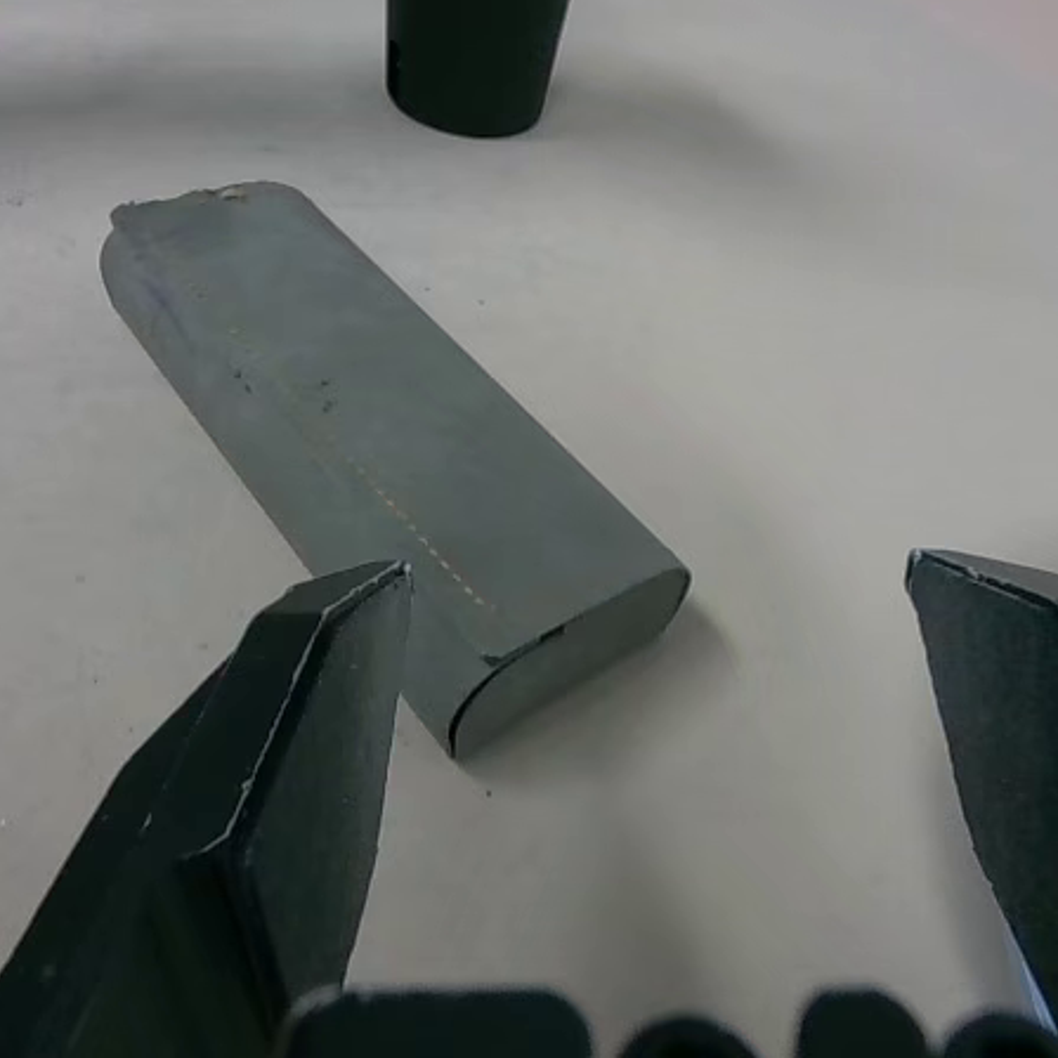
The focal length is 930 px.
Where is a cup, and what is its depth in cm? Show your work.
Pixel: (480, 20)
Opposite edges: (386, 31), (560, 31)
Span in pixels = 560 − 386 = 174 px
Physical span ≈ 5.5 cm
Depth = focal length × physical span ÷ span in pixels = 930 × 5.5 ÷ 174 = 29.4 cm
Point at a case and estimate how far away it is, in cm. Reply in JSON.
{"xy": [393, 480], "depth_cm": 16.1}
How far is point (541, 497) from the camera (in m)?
0.166
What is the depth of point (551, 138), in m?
0.319
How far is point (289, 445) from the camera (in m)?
0.168
